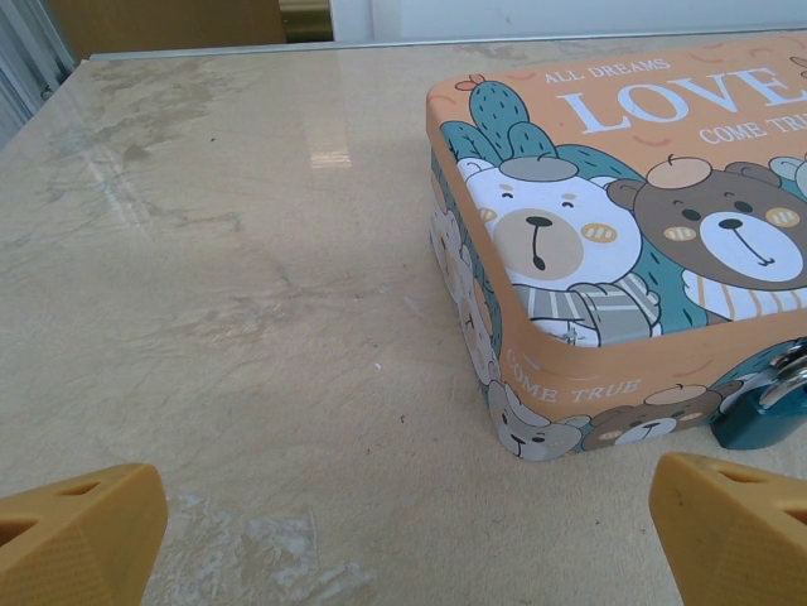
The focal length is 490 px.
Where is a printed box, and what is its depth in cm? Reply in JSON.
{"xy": [605, 227], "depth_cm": 13.3}
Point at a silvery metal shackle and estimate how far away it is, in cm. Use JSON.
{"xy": [787, 375], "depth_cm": 14.1}
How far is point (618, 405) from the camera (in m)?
0.142
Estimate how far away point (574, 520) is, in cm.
15.4
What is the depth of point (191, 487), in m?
0.167
